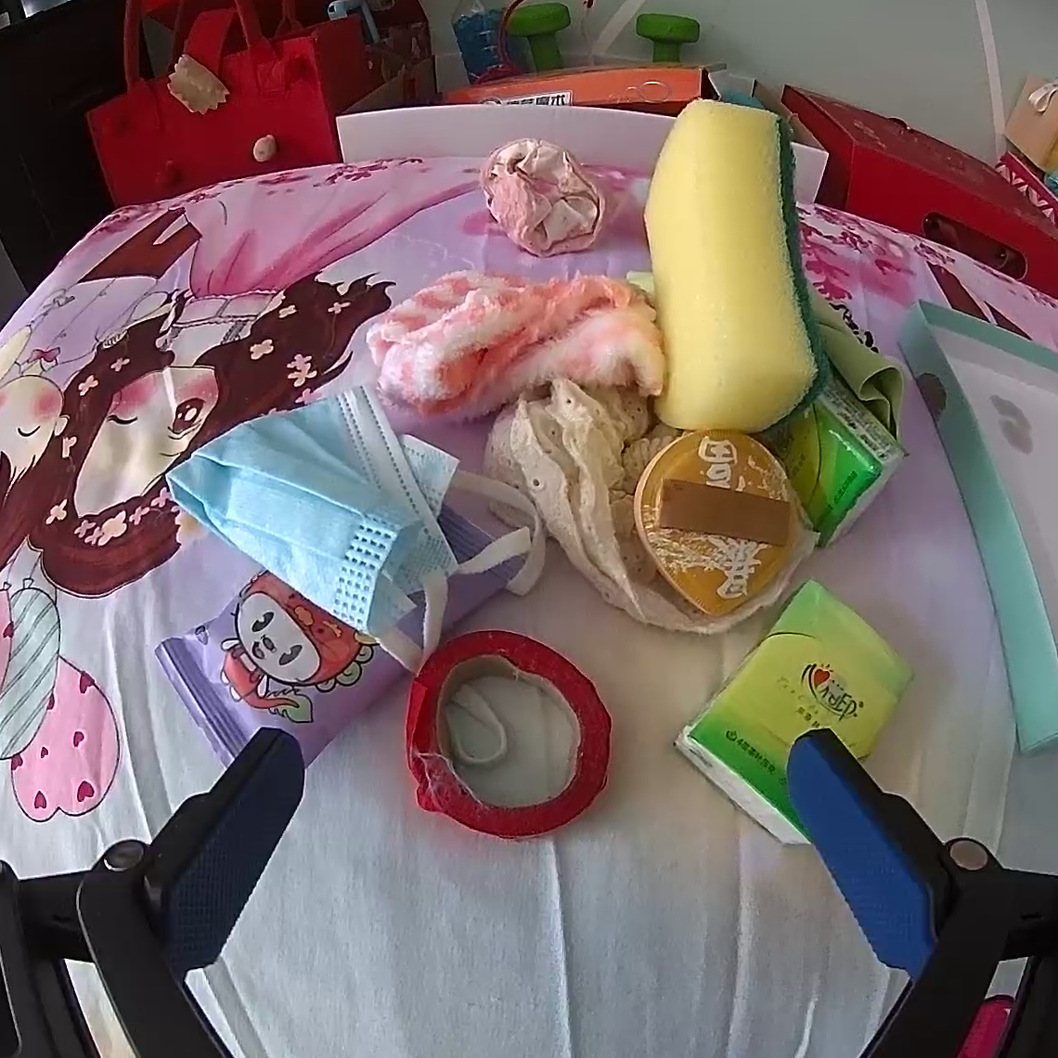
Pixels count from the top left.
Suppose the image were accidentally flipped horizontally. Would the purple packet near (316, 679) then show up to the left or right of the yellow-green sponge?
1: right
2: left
1
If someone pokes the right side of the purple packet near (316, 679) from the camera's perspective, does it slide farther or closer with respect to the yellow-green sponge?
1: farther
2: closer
1
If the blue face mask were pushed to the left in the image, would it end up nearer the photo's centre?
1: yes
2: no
2
